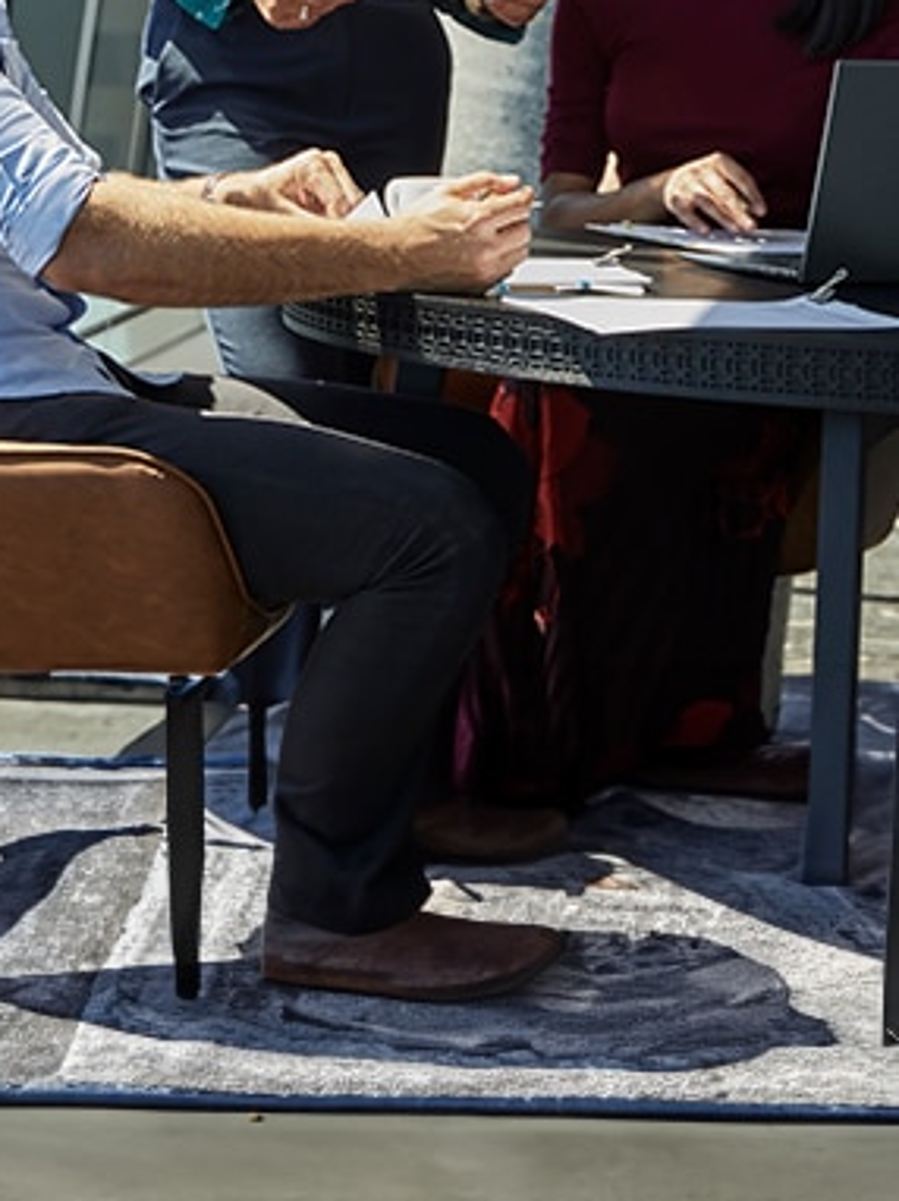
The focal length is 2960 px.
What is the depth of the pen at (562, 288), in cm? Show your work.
Opposite edges: (499, 286), (646, 289)
Physical size across the view ~ 15.0 cm
Apparent size = sqrt((646 - 499)**2 + (289 - 286)**2) = 147 px
Depth = focal length * physical size / apparent size = 2960 * 15.0 / 147 = 302.0 cm
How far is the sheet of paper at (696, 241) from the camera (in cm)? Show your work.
Opposite edges: (586, 231), (805, 241)
Physical size across the view ~ 25.4 cm
Apparent size = sqrt((805 - 586)**2 + (241 - 231)**2) = 219 px
Depth = focal length * physical size / apparent size = 2960 * 25.4 / 219 = 343.3 cm
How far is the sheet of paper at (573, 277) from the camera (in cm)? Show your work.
Opposite edges: (501, 283), (651, 283)
Physical size across the view ~ 15.6 cm
Apparent size = 651 - 501 = 150 px
Depth = focal length * physical size / apparent size = 2960 * 15.6 / 150 = 307.8 cm
